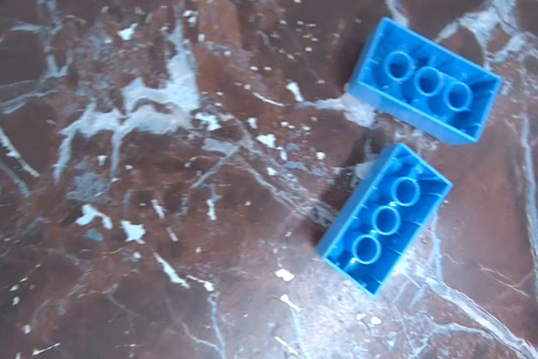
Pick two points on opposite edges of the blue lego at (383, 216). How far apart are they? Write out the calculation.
True size ~ 6.4 cm
Edges: (343, 273), (423, 160)
Apparent size = sqrt((423 - 343)**2 + (273 - 160)**2) = 138 px
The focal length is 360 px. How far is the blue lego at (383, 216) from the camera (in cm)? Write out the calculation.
Depth = focal length * true size / apparent size = 360 * 6.4 / 138 = 16.7 cm
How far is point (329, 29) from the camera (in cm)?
18.9
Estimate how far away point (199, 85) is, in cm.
18.6
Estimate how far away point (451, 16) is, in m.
0.19
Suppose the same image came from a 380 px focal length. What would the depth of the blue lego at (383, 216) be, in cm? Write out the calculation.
Depth = focal length * true size / apparent size = 380 * 6.4 / 138 = 17.6 cm
